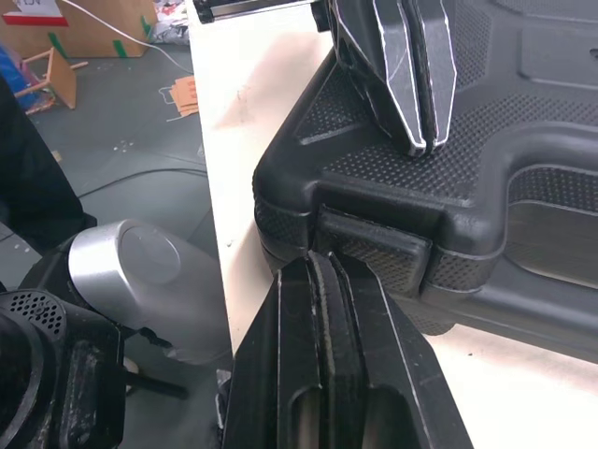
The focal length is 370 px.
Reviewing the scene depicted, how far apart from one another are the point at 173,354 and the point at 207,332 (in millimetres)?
53

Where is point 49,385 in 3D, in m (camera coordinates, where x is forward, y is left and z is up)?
(0.207, 0.142, -0.091)

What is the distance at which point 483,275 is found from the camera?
96 mm

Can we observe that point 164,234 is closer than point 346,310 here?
No

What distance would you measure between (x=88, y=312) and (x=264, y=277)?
0.184 meters

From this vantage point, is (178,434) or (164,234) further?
(178,434)

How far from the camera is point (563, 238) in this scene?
11.8cm

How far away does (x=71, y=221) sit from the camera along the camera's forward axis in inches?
34.44

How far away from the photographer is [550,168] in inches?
4.15

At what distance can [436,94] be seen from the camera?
9.3cm

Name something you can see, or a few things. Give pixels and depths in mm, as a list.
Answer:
- latch [373, 236]: 97 mm

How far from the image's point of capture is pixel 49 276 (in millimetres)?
292

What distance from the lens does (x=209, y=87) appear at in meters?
0.250

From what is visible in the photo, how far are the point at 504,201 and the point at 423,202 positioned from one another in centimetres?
2.2

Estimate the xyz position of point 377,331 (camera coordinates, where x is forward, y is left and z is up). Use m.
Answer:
(0.064, -0.014, -0.018)

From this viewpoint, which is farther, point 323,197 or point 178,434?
point 178,434

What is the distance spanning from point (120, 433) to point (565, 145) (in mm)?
284

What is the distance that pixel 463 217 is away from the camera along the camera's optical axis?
8.8cm
